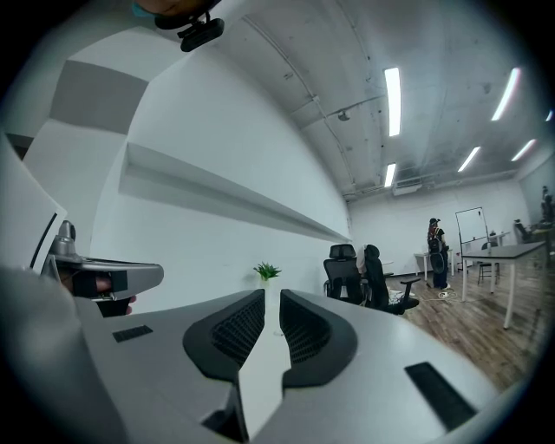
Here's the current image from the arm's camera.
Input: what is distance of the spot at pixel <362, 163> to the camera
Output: Close to 2.840m.
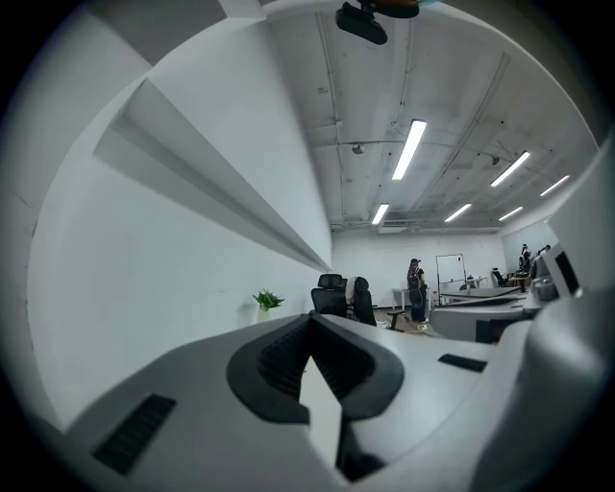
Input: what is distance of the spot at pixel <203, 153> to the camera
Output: Close to 0.361m.
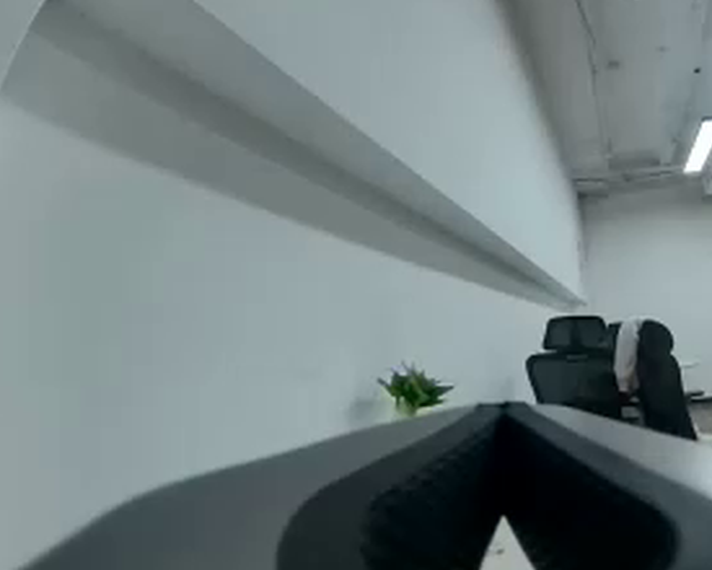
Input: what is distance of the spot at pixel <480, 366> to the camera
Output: Close to 1.569m.
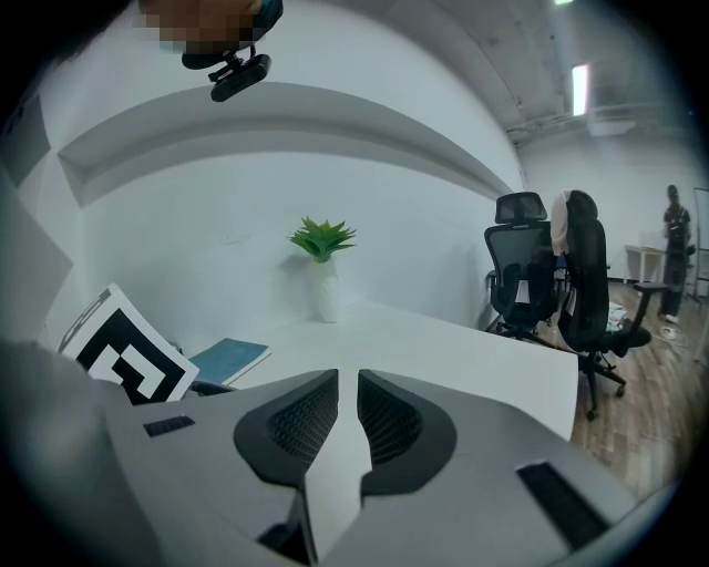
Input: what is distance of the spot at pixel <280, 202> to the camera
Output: Close to 0.467m.
